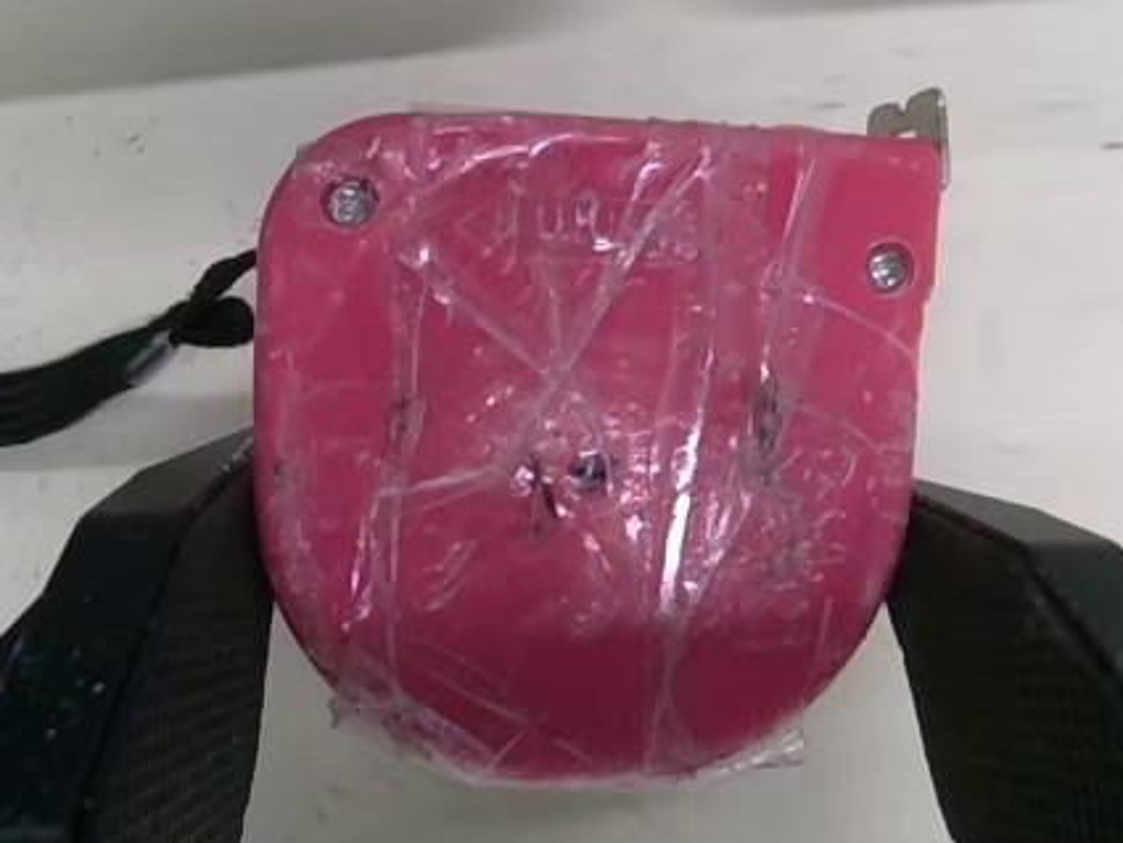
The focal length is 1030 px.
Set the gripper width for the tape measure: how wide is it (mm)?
Around 55 mm, I'd say.
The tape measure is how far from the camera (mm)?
Its depth is about 85 mm.
